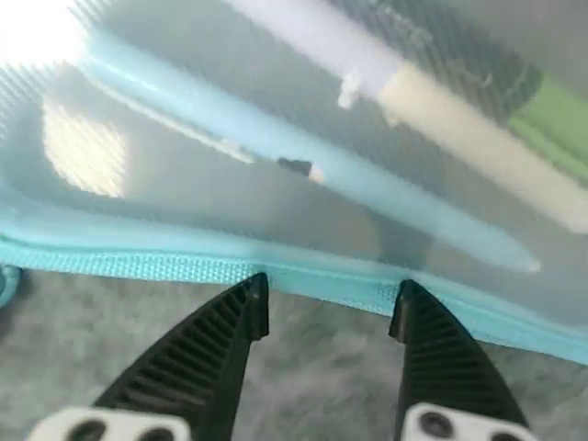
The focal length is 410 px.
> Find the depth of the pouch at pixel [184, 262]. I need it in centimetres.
12.6 cm
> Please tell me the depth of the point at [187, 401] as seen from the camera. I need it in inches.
3.1 in
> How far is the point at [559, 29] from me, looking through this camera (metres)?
0.113 m
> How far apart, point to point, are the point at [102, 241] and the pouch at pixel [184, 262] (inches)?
1.0 in
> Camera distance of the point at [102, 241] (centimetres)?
12.7 cm
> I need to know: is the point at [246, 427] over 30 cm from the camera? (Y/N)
N
